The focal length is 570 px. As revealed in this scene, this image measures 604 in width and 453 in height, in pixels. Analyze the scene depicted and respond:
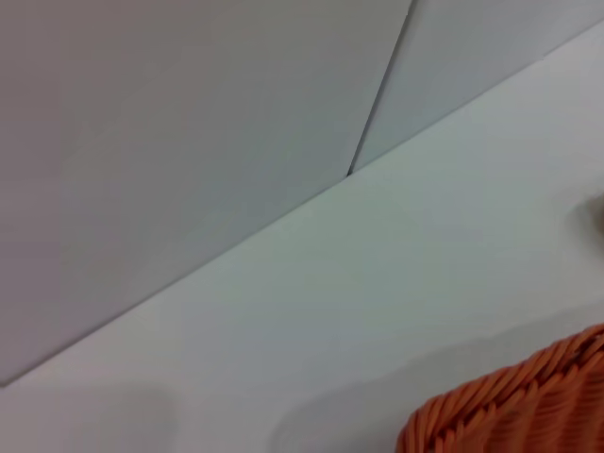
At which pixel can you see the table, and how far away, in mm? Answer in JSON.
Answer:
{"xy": [377, 283], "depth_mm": 334}

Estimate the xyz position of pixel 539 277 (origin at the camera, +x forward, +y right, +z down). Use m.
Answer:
(0.360, 0.151, 0.030)

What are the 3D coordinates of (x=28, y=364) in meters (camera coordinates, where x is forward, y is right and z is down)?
(0.261, -0.120, 0.061)

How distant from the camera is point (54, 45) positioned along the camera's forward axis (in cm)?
15.0

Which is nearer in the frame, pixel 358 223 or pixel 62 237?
pixel 62 237

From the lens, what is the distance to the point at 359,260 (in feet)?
1.120

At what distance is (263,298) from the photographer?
0.313m

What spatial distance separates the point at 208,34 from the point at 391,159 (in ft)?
0.763

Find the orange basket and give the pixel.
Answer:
(513, 406)

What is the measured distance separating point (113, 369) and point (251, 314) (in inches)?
2.88

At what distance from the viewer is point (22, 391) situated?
0.262 metres

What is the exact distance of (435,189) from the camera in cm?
39.0

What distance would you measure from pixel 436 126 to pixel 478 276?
0.130 metres

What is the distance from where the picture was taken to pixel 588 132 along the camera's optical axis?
46.0 centimetres

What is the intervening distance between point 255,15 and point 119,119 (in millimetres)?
58

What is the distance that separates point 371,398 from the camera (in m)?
0.291

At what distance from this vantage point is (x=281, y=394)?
284 millimetres

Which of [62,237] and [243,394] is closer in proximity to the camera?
[62,237]

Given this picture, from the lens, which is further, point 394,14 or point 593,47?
point 593,47
